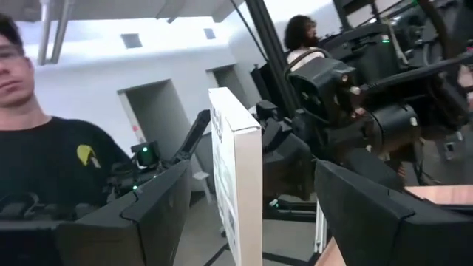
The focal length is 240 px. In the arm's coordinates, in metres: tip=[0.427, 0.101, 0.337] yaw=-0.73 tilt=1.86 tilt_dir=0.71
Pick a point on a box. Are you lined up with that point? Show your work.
Box: pixel (236, 177)
Where the gripper would land if it went straight down: (257, 174)
Offset right in the image ≈ -0.009 m
Offset up in the image ≈ 0.008 m
Image right, in the arm's axes = (cos(yaw), sin(yaw)) = (cos(-0.73), sin(-0.73)) = (0.745, -0.667)
Image up, in the arm's axes = (-sin(yaw), cos(yaw)) = (0.667, 0.745)
Move = offset right × image right + offset up × image up = -0.009 × (0.745, -0.667) + 0.008 × (0.667, 0.745) = (-0.001, 0.012) m
Target = tip + move = (0.427, 0.101) + (-0.001, 0.012) = (0.426, 0.113) m
Length of the move = √((-0.001)² + 0.012²) = 0.012 m
Lined up (within 0.02 m)? 0.012 < 0.02, so yes
